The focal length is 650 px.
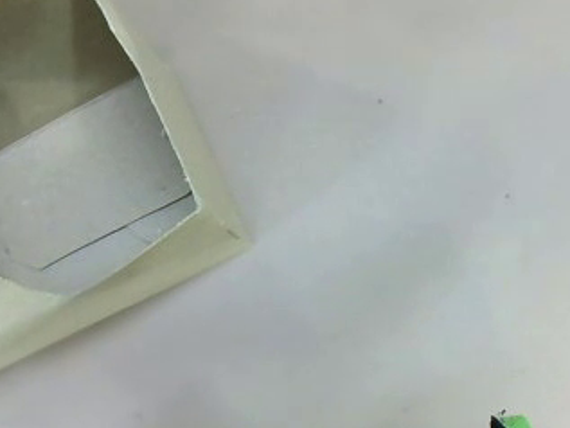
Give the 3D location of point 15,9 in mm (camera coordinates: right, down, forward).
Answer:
(-79, -62, 177)

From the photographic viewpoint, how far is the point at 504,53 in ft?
0.79

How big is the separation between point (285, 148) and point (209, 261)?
51 mm

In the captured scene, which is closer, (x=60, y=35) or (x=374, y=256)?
(x=60, y=35)

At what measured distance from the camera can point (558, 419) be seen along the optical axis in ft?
0.71

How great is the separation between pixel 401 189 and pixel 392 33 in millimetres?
63

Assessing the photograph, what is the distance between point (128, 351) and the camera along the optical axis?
0.770 feet

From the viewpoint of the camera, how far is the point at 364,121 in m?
0.24

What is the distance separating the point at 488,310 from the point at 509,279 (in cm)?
1.4

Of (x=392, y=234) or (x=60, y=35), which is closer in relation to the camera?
(x=60, y=35)

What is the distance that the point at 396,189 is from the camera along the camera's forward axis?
23.6 cm

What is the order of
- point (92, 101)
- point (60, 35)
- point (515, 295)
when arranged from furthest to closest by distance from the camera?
point (92, 101)
point (515, 295)
point (60, 35)

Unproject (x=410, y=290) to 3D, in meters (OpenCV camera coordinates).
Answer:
(0.045, 0.027, 0.229)

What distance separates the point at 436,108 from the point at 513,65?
3.7 centimetres

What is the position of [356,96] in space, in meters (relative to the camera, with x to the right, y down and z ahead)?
(0.027, -0.045, 0.243)

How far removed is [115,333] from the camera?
236mm

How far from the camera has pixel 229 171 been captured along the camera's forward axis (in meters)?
0.24

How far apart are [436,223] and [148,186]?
10.8 centimetres

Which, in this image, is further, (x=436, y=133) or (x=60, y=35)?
(x=436, y=133)

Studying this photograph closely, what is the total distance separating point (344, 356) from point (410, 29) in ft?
0.42

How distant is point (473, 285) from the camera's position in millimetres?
227

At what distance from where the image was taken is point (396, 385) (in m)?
0.22

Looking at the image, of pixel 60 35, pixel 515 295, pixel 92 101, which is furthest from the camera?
pixel 92 101
